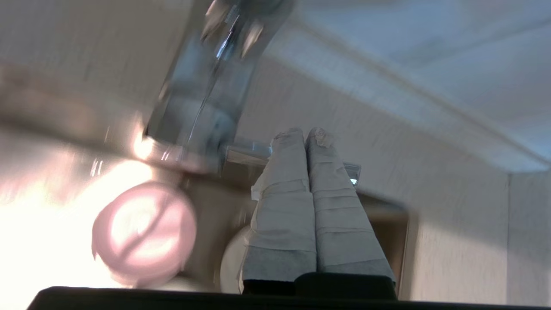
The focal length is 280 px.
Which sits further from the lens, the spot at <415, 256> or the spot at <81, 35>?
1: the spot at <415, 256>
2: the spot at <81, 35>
1
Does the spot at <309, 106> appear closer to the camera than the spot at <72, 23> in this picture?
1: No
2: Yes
1
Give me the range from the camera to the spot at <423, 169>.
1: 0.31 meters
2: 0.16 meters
1
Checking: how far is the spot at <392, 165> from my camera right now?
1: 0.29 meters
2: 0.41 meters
1
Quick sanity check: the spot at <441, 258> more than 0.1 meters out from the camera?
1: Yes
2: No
1
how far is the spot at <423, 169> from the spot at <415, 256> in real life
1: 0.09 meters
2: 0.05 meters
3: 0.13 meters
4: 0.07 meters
1
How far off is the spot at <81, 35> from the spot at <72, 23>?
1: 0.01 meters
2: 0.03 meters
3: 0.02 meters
1
